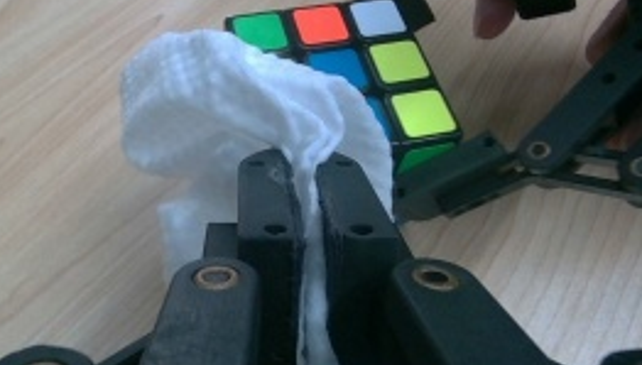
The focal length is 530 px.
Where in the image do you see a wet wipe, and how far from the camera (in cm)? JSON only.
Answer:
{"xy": [226, 104], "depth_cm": 10.0}

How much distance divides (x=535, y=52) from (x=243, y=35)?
0.514ft

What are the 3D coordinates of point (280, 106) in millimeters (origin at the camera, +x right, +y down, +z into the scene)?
(-8, -14, 98)

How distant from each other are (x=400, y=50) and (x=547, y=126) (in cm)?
4.6

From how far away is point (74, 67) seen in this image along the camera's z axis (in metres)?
0.22

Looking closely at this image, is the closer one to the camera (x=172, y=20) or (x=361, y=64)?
(x=361, y=64)

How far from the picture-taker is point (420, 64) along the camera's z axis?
6.31 inches

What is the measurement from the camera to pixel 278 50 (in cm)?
15.2

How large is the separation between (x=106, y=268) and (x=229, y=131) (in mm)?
96

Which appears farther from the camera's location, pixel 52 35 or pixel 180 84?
pixel 52 35

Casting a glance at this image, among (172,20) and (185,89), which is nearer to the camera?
(185,89)

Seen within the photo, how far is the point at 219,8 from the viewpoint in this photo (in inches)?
9.68

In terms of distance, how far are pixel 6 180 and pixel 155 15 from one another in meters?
0.10

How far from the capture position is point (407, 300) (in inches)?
2.73

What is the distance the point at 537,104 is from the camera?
238 mm

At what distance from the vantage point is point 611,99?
0.452 feet

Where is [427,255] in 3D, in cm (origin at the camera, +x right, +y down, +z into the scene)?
(3.6, 2.6, 19.3)

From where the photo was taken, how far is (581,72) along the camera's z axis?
0.25m
